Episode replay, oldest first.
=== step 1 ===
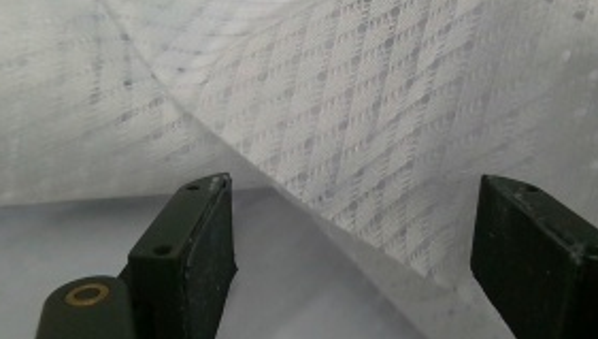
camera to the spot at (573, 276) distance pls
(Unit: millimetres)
Close to 69 millimeters.
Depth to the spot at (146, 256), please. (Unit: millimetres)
71 millimeters or so.
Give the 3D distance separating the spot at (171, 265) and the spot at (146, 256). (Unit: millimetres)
roughly 4 millimeters
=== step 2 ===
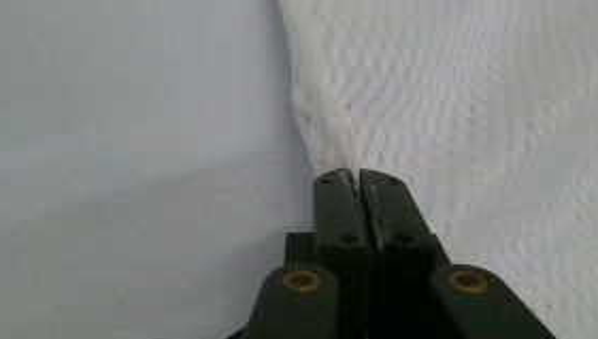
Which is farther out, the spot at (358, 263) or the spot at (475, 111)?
The spot at (475, 111) sits farther back.
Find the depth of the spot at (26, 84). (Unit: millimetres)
The camera is 127 millimeters from the spot at (26, 84).
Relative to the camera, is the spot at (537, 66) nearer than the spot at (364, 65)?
no
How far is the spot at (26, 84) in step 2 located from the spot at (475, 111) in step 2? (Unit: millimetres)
Around 155 millimeters, point to point.
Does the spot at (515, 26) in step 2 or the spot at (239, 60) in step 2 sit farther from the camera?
The more distant is the spot at (515, 26) in step 2.
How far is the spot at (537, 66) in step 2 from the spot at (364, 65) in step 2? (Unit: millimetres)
Straight line: 89 millimeters.
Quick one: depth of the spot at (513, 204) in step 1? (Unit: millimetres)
I'd estimate 89 millimeters.
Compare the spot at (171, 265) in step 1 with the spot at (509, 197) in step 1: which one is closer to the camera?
The spot at (171, 265) in step 1, I think.
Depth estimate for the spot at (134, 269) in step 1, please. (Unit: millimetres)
The depth is 72 millimeters.
